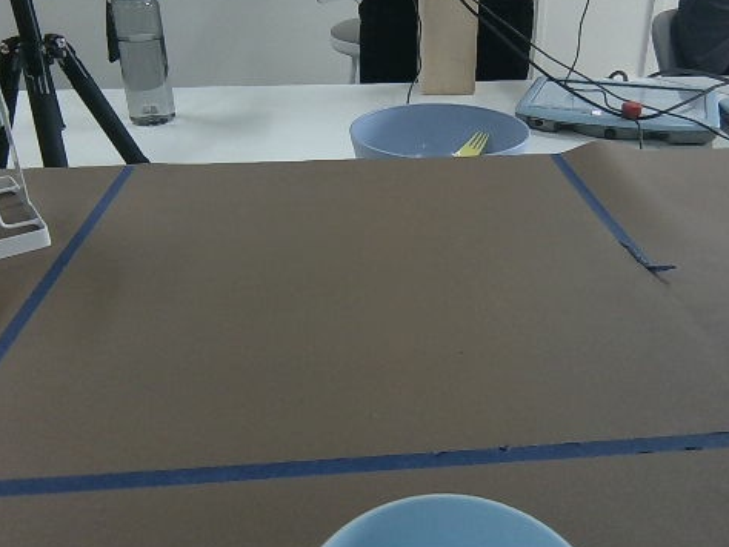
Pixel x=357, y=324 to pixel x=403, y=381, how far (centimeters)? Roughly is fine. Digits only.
6

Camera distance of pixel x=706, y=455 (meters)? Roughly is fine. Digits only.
0.33

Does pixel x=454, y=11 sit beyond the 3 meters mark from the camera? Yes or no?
no

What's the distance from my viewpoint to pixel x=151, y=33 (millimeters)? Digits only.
1044

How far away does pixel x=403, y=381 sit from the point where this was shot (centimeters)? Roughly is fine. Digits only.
38

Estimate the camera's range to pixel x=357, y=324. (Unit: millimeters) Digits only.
430

